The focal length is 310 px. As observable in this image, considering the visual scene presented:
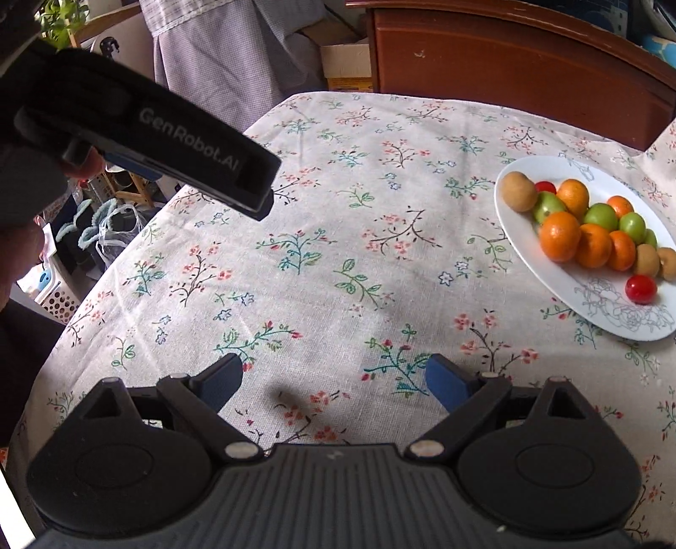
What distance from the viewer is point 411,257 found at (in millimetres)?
207

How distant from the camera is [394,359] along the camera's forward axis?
0.527ft

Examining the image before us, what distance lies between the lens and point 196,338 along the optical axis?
7.22 inches

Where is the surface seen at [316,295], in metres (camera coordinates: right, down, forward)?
(-0.010, 0.007, 0.195)

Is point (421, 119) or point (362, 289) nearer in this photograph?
point (362, 289)

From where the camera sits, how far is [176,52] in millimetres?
435

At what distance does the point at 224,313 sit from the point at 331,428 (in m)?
0.100

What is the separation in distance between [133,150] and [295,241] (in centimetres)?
16.0

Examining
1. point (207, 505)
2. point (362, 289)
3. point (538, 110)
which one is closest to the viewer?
point (207, 505)

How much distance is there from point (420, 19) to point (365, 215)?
0.952 feet

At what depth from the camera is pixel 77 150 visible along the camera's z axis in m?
0.066

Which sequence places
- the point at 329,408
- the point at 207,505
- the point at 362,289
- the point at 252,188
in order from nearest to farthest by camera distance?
the point at 207,505 < the point at 252,188 < the point at 329,408 < the point at 362,289

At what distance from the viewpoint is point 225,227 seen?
0.246m

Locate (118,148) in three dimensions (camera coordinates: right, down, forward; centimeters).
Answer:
(-5.7, -3.6, 6.4)

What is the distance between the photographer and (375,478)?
48 mm

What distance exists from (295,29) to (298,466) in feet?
2.108

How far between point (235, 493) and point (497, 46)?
44.5cm

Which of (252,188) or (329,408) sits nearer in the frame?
(252,188)

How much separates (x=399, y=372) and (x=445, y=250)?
0.315 ft

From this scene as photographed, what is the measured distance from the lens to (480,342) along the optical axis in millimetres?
160

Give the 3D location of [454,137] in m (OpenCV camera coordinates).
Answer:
(0.130, -0.156, 0.294)

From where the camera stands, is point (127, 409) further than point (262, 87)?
No

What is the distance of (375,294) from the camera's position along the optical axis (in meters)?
0.189
